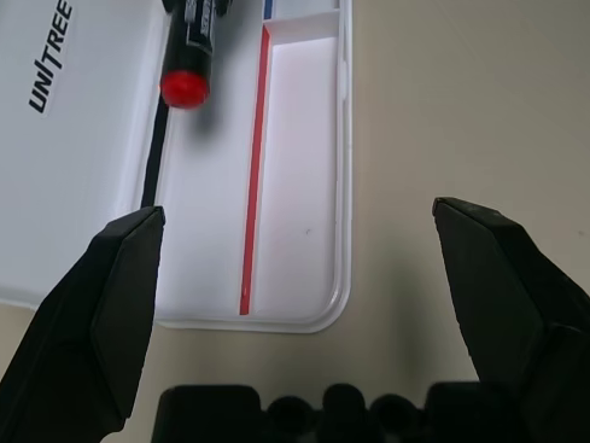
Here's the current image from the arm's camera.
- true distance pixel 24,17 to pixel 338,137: 132 mm.
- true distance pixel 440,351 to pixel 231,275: 81 mm.
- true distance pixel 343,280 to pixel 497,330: 90 mm.
